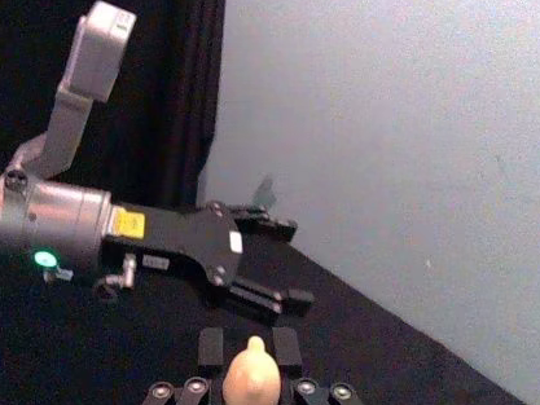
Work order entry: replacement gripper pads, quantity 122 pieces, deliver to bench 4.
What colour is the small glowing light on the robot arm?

Green

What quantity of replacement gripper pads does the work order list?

122 pieces

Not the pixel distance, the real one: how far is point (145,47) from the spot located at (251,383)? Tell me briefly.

Looks like 90.7 centimeters.

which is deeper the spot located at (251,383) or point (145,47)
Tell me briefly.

That's point (145,47).

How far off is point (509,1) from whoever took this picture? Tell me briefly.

Its depth is about 50.0 centimeters.

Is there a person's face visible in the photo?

No, there is no face in the photo.

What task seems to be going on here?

A robot gripper seems to be holding or about to grasp a rounded, tan object, with another robot arm nearby.

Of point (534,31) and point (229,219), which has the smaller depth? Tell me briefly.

That would be point (229,219).

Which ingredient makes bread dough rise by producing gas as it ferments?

Yeast

